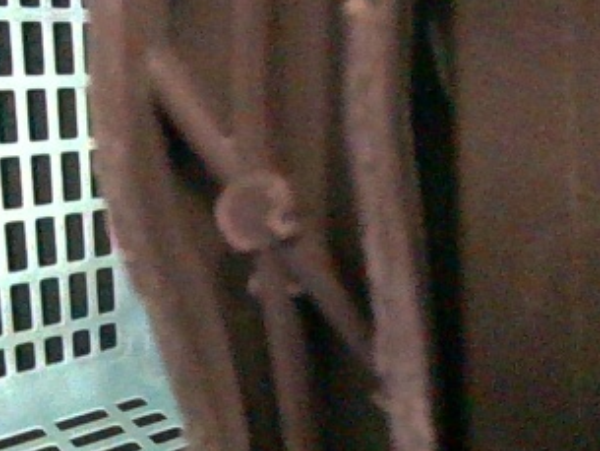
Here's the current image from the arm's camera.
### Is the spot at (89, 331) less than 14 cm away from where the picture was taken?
nope

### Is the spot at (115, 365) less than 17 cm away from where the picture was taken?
nope

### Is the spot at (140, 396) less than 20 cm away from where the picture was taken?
nope

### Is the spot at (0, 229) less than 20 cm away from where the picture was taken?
nope

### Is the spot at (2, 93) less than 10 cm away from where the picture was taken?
nope

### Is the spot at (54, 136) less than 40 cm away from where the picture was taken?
yep

